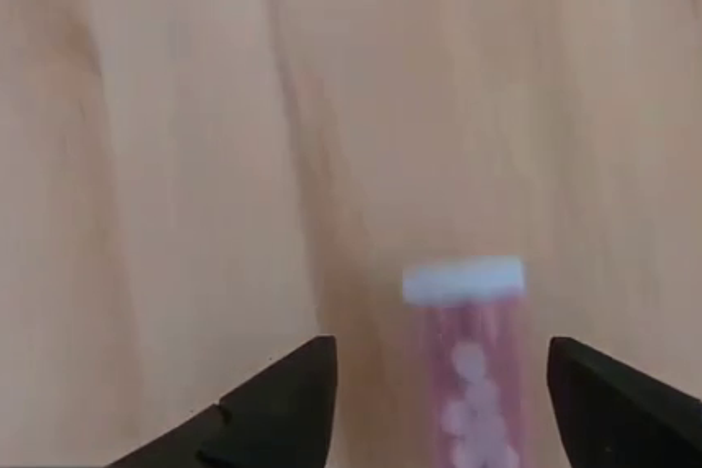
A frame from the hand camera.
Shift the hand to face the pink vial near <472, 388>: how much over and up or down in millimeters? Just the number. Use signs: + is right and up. 6, -17
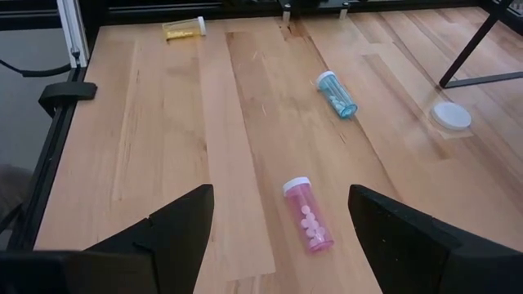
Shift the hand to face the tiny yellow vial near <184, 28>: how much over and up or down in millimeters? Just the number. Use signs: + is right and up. -132, 86
